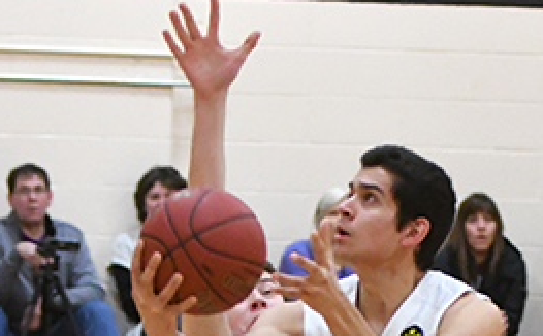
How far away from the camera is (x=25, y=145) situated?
15.8 meters

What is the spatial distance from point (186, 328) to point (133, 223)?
8312 millimetres

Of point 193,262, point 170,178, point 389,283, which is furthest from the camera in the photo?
point 170,178

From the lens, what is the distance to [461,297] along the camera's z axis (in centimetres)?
777

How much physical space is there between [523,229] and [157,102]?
2.36m

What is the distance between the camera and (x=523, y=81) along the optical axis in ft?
54.9

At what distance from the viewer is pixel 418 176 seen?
777cm

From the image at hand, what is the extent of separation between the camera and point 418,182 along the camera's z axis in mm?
7757

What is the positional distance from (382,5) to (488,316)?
9.13 metres

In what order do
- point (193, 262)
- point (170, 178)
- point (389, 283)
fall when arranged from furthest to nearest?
point (170, 178) → point (389, 283) → point (193, 262)

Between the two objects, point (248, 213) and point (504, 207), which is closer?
point (248, 213)

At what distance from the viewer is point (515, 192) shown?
54.9 feet

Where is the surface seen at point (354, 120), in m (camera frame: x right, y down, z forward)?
(0.48, -0.28, 16.49)

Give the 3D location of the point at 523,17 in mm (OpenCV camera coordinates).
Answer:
(1489, -891, 16780)

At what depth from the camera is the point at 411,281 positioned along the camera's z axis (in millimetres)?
7932

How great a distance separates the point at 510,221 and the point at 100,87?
2593 millimetres

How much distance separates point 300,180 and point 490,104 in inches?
49.0

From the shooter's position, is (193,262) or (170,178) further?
(170,178)

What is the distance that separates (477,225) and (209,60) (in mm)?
7769

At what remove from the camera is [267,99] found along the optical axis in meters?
16.4

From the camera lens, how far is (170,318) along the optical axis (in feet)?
21.3

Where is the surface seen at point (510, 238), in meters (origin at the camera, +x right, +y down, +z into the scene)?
(1.40, 0.41, 16.67)

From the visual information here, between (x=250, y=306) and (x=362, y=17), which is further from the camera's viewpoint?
(x=362, y=17)
